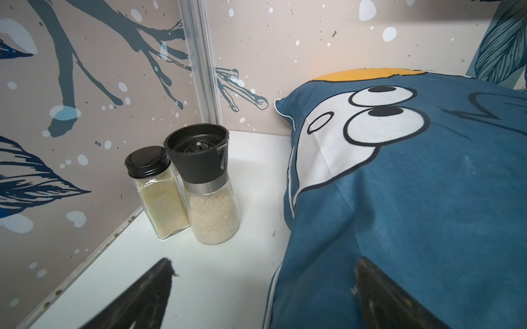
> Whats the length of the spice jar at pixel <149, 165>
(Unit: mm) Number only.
105
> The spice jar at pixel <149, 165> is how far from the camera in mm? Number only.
185
